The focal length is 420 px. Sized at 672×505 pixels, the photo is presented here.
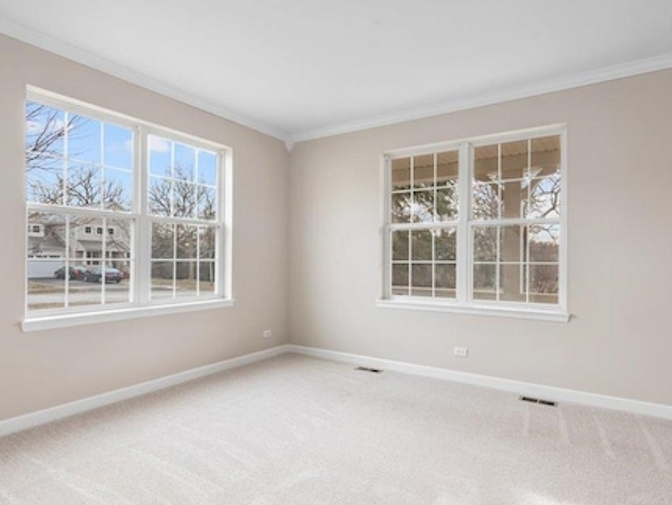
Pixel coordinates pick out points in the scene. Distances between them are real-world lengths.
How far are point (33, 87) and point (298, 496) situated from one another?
321 cm

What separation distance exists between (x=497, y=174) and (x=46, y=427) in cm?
425

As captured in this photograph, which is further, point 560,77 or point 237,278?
point 237,278

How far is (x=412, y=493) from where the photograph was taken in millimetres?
2144

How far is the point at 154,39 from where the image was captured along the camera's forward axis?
3023 mm

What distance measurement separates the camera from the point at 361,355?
4.67 m

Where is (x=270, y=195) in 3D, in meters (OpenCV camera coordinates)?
(-0.78, -0.68, 5.02)

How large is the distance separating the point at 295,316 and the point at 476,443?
2932 mm

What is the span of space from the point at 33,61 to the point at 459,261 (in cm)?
383

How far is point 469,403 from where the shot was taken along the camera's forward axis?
11.3 ft

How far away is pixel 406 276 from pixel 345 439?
7.04 feet

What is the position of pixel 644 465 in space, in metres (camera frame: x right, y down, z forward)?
(1.83, 1.26, 2.40)

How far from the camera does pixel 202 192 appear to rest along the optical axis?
438 centimetres

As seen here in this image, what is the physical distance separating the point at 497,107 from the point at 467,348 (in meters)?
2.31

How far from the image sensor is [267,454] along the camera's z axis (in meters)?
2.58

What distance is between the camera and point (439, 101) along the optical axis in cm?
411

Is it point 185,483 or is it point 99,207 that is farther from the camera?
point 99,207

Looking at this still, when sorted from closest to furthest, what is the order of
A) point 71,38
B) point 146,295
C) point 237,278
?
point 71,38 → point 146,295 → point 237,278

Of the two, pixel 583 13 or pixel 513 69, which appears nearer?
pixel 583 13

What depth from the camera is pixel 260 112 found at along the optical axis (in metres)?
4.48

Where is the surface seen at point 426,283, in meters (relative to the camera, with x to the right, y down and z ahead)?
(0.98, 0.33, 4.42)

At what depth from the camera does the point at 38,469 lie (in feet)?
7.78

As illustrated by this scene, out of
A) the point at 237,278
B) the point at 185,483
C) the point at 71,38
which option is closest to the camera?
the point at 185,483
